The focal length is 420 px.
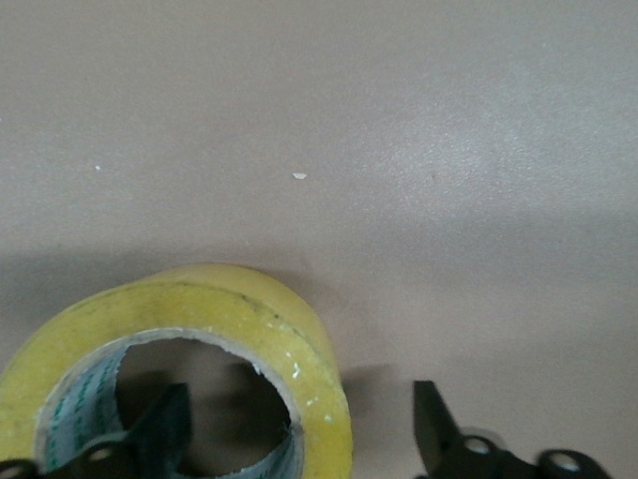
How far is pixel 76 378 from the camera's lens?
0.124 meters

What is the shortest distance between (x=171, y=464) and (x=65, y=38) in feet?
0.498

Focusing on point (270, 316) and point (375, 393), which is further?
point (375, 393)

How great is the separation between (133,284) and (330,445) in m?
0.073

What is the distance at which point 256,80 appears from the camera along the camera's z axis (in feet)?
0.502

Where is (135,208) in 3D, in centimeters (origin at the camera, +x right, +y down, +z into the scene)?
(-6.8, -1.1, 15.4)

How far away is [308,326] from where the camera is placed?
13.4 cm

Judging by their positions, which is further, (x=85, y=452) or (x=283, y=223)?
(x=283, y=223)

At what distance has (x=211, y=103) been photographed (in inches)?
6.01

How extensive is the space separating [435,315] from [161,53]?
142 millimetres

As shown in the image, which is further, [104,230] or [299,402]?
[104,230]

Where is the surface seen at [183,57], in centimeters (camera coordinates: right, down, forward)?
(-4.9, -6.6, 15.1)

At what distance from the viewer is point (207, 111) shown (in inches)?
6.01

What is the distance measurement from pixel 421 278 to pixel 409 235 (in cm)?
1.7

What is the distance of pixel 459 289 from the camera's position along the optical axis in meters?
0.160

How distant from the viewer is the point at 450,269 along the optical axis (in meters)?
0.160

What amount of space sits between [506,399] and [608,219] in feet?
0.271

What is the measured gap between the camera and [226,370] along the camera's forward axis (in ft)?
0.544

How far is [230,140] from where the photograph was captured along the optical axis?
154 mm

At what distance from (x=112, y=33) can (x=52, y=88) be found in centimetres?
2.9

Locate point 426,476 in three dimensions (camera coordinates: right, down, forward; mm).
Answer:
(23, 51, 88)
